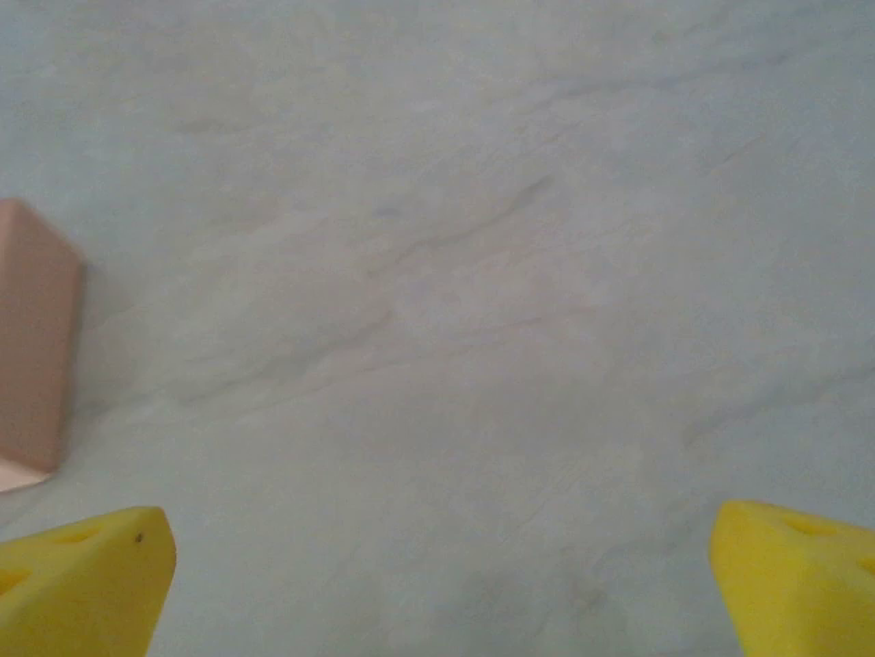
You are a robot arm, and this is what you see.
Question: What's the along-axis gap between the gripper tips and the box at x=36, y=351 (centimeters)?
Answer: 11.2

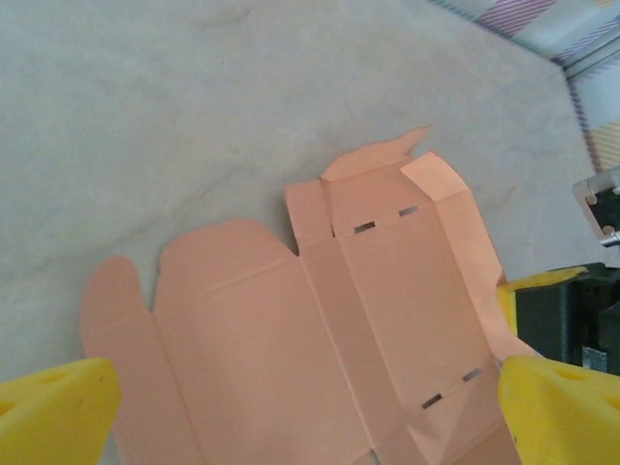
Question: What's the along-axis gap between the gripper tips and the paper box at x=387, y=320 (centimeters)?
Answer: 16.4

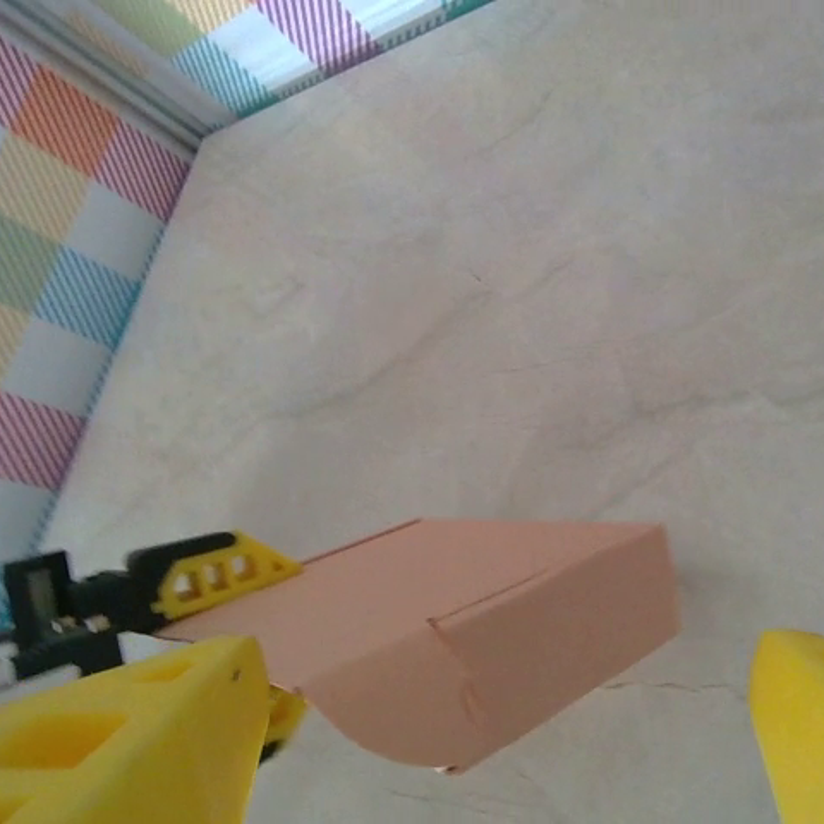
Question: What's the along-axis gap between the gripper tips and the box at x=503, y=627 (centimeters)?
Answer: 7.1

